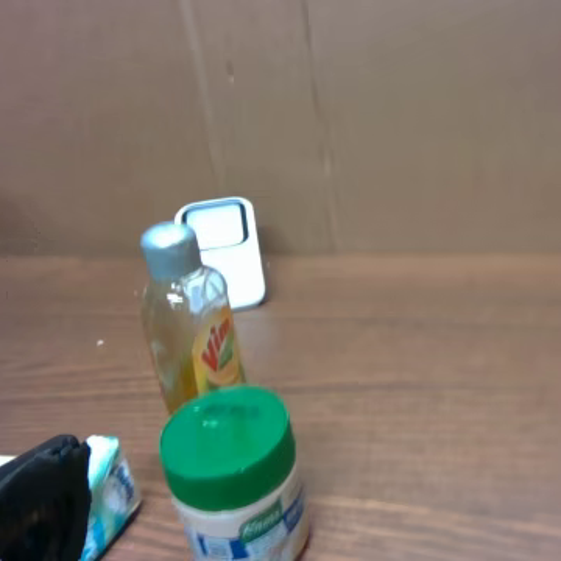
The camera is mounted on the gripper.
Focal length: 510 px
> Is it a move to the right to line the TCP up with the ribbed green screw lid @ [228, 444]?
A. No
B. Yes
A
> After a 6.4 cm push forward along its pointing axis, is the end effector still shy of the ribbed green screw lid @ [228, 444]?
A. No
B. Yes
B
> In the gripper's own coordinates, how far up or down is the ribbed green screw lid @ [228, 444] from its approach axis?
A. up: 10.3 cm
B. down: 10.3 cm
B
